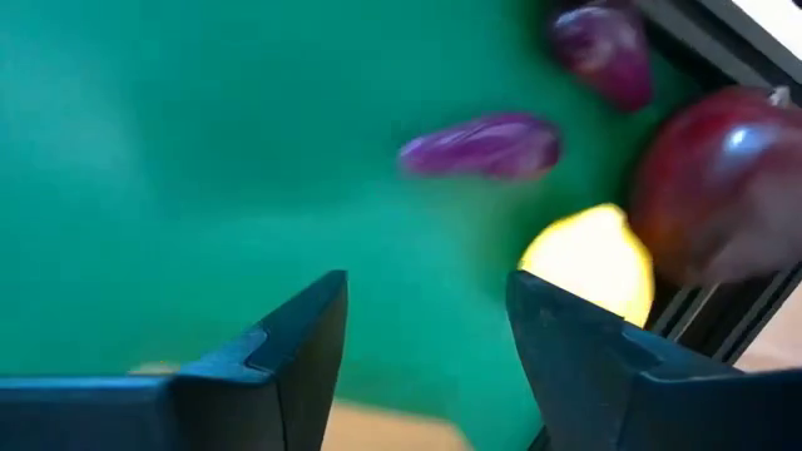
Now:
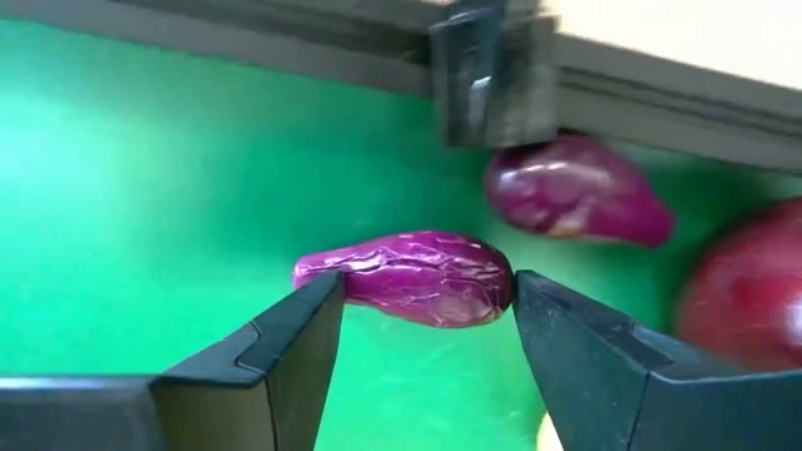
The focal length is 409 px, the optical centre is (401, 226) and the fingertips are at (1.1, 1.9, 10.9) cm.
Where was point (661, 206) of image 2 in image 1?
[646, 73]
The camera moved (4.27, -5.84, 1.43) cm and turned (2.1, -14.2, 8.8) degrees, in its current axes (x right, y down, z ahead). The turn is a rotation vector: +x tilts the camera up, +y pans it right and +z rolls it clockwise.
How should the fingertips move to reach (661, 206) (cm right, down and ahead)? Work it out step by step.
Match in image 1: (646, 73)
Lens distortion: small
Corrected for the turn = (646, 73) rotated by (-2.1, 14.2, -8.8) degrees = (772, 10)
Shift in y = 10 - 206 = -196 px
Pixels from centre = 10 - 226 = -216 px
Depth = (focal length * move down - pixels from centre * move ahead) / shift = (409 * (-5.84) - (-216) * 1.43) / (-196) = (-2388.56 - (-308.88)) / (-196) = -2079.68 / (-196) = 10.6 cm
Right of the camera = (x - centre x) * depth / focal length = (661 - 401) * 10.6 / 409 = 6.7 cm
Down from the camera = (y - centre y) * depth / focal length = (206 - 226) * 10.6 / 409 = -0.5 cm
From the fingertips = (right, down, depth) - fingertips = (6.7, -0.5, 10.6) - (1.1, 1.9, 10.9) = (5.6, -2.4, -0.3) cm
Between the fingers? no
